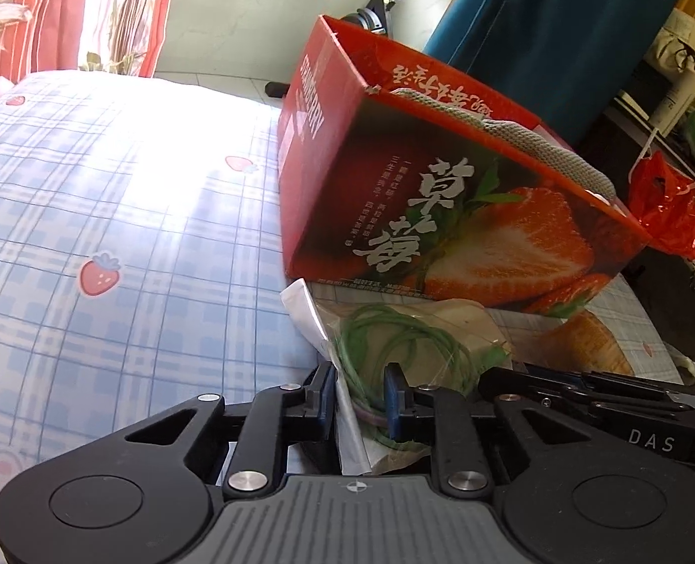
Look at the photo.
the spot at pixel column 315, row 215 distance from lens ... 7.7 in
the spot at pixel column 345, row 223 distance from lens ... 8.0 in
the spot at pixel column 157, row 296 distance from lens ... 7.3 in
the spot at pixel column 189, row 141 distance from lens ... 11.6 in
